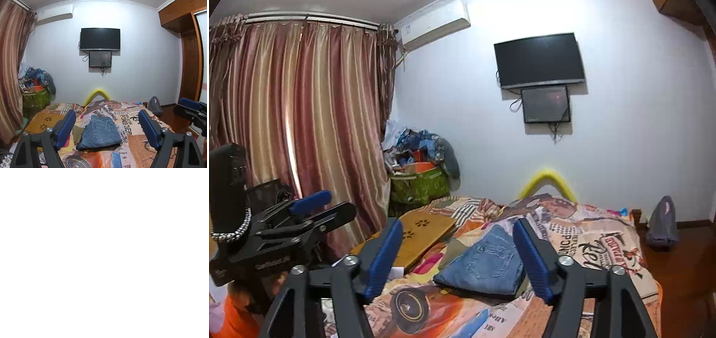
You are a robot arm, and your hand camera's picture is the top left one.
Operator: If I'm looking through this camera, how far away is the TV @ <100, 39>? Tell me briefly.
Robot: It's 1.56 metres away.
Operator: For this image, determine the depth of the grey bag @ <154, 104>. Tell me briefly.
Robot: The grey bag @ <154, 104> sits about 1.70 metres away.
Operator: Could you estimate how far the point at <106, 86> is from the camera? Tell me briefly.
Robot: It's roughly 1.80 metres from the lens.
Operator: does the point at <86, 88> exceed 4 metres in distance from the camera
Return a boolean.
Robot: False
Operator: Camera distance of the point at <145, 73>? Tell me briefly.
Robot: About 1.80 metres from the camera.
